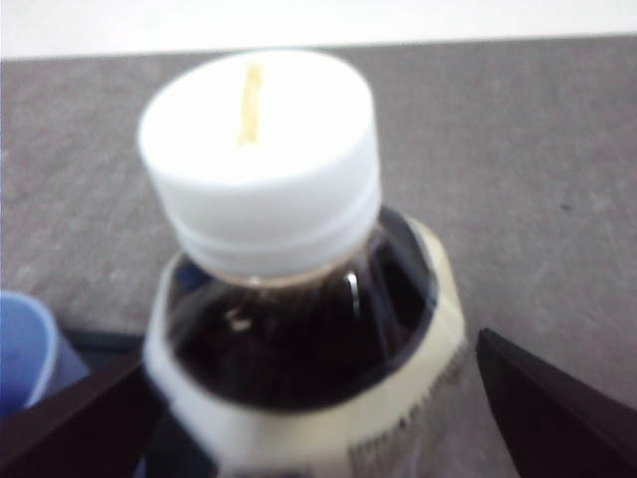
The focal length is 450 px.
Which vertical way does the arm shift, in its camera's picture, to aim straight at the white cap?
Answer:
The gripper should go up.
Side offset from my fingertips to the white cap?
Answer:
0.009 meters left to line up with the white cap.
